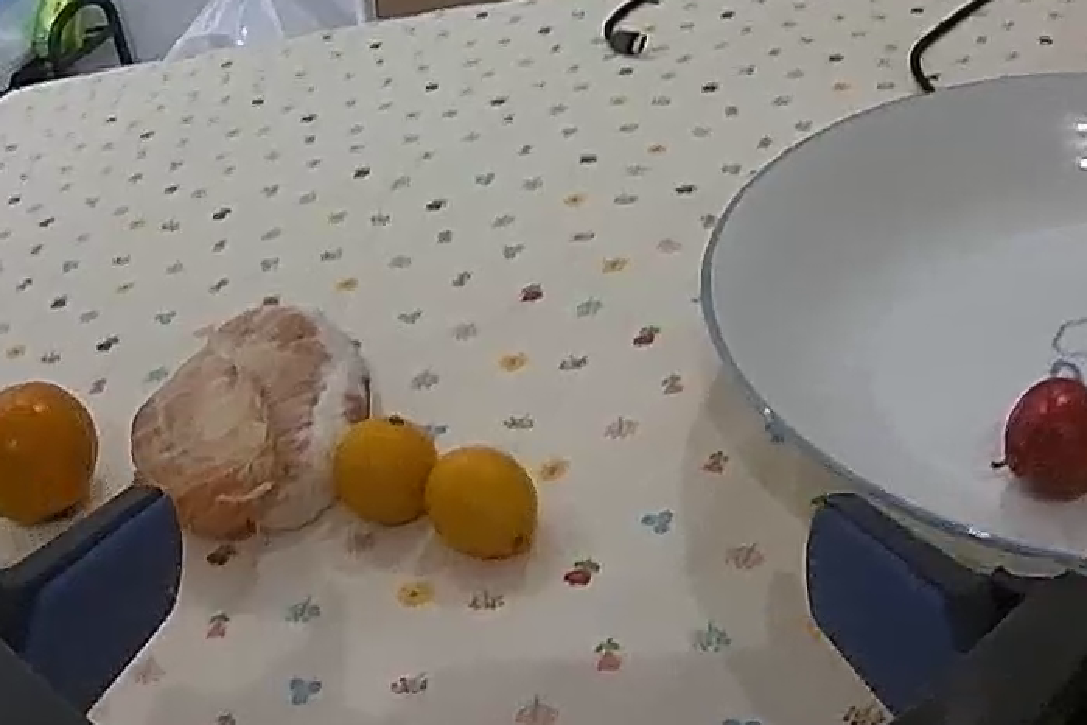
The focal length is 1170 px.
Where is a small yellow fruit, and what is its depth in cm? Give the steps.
Location: (383, 459)
Opposite edges: (369, 522), (395, 418)
Apparent size = sqrt((395 - 369)**2 + (522 - 418)**2) = 107 px
True size ~ 2.5 cm
Depth = focal length * true size / apparent size = 1170 * 2.5 / 107 = 27.3 cm
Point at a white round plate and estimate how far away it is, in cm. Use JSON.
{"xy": [971, 241], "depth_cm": 30.6}
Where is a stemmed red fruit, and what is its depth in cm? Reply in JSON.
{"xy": [1058, 445], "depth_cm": 21.4}
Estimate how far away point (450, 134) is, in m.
0.47
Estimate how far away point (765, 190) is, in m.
0.30
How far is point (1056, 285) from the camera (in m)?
0.29
